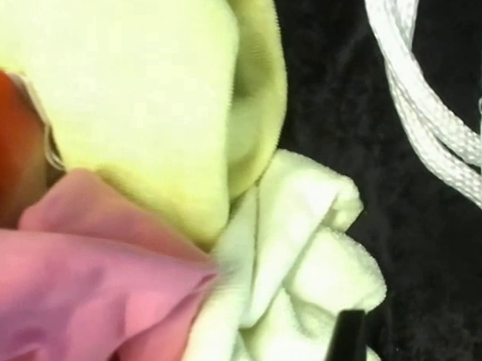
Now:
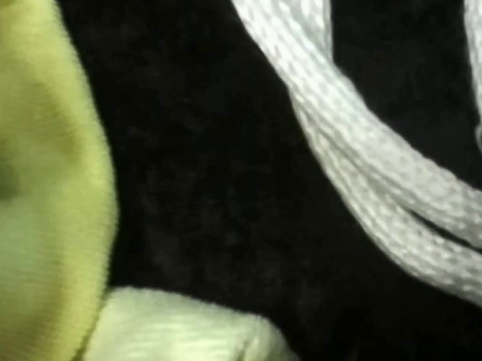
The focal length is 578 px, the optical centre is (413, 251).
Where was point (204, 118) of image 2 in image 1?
[336, 64]
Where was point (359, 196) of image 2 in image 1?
[410, 122]
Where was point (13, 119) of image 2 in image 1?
[244, 51]
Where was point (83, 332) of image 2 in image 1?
[263, 168]
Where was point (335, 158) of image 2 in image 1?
[402, 100]
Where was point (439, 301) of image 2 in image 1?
[442, 189]
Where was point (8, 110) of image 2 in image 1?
[242, 46]
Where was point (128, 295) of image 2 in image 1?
[286, 153]
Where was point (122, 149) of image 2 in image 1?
[290, 73]
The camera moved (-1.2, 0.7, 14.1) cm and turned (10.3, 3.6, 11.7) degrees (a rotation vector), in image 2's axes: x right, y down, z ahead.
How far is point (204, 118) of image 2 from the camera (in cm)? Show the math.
Match in image 1: (336, 64)
Lens distortion: small
Without the rotation = (336, 64) rotated by (-10.3, -3.6, -11.7) degrees = (277, 194)
Parallax in y = 194 − 118 = 76 px
Pixels from centre = 194 − 251 = -57 px
Depth = (focal length × move down − pixels from centre × move ahead) ÷ parallax = (578 × 0.7 − (-57) × 14.1) ÷ 76 = (404.6 − (-803.7)) ÷ 76 = 1208.3 ÷ 76 = 15.9 cm
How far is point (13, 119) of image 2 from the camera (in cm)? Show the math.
Match in image 1: (244, 51)
Lens distortion: small
Without the rotation = (244, 51) rotated by (-10.3, -3.6, -11.7) degrees = (185, 199)
Parallax in x = 185 − 13 = 172 px
Pixels from centre = 185 − 413 = -228 px
Depth = (focal length × move right − pixels from centre × move ahead) ÷ parallax = (578 × (-1.2) − (-228) × 14.1) ÷ 172 = (-693.6 − (-3214.8)) ÷ 172 = 2521.2 ÷ 172 = 14.7 cm
